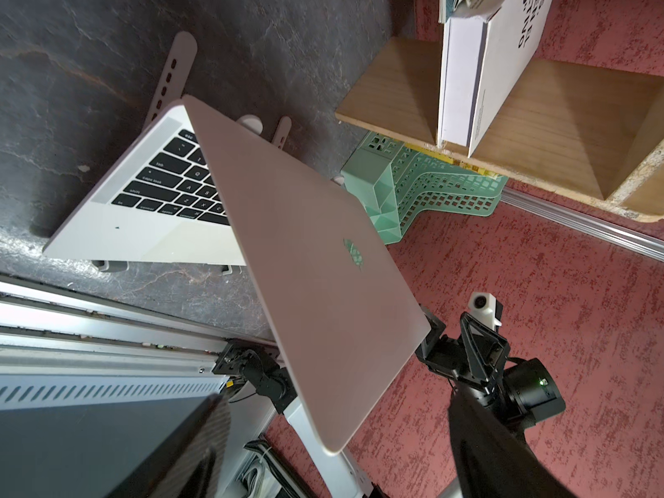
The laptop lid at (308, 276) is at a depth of 187 mm.
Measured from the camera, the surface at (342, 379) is 158 mm away.
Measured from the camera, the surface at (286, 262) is 174 mm away.
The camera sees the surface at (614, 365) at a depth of 667 mm.
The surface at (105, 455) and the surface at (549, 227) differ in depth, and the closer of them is the surface at (105, 455).
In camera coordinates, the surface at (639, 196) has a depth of 309 mm.
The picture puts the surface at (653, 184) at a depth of 309 mm.
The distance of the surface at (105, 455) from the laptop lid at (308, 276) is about 504 mm.
